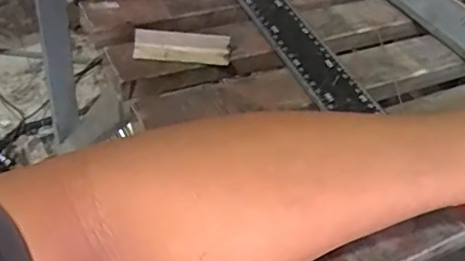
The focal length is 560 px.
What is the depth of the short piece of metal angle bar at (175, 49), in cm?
49.5
